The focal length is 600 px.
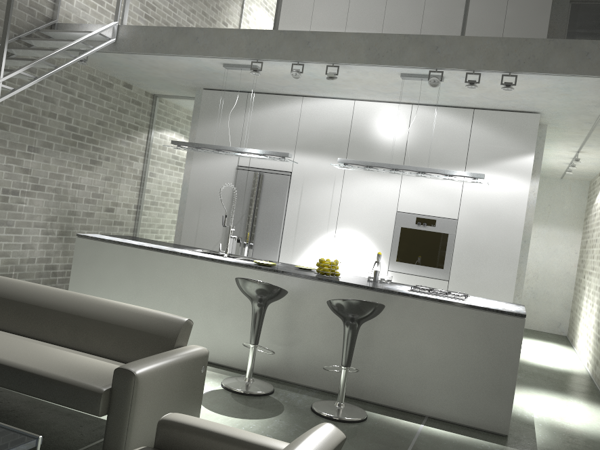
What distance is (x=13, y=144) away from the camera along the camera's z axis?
6.67 metres

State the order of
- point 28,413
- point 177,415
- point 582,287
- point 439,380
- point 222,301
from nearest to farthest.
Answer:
1. point 177,415
2. point 28,413
3. point 439,380
4. point 222,301
5. point 582,287

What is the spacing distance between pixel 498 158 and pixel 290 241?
2624 mm

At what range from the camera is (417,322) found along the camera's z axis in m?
5.01

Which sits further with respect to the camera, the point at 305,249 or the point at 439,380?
the point at 305,249

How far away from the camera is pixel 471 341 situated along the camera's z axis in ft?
15.9

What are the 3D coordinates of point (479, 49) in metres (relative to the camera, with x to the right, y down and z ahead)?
(1.59, -1.55, 5.32)

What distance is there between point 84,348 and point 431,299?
2709mm

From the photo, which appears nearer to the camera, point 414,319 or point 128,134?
point 414,319

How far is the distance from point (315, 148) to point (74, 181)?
310 cm

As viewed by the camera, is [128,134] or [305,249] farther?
[128,134]

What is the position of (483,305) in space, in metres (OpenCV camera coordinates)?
(1.50, 0.66, 4.92)

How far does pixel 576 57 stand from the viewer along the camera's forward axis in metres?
5.05

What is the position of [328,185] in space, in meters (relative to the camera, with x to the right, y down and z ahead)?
(0.34, -0.48, 7.31)

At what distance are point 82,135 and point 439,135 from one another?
446 cm

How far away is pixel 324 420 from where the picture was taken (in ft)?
14.8

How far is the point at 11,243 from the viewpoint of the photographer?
684 cm

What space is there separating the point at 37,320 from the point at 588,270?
28.1ft

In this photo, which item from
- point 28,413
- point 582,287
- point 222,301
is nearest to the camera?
point 28,413

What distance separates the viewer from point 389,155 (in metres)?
7.07

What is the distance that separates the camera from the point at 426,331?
498 centimetres

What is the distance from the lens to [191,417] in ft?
8.53

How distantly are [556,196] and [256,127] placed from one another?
272 inches
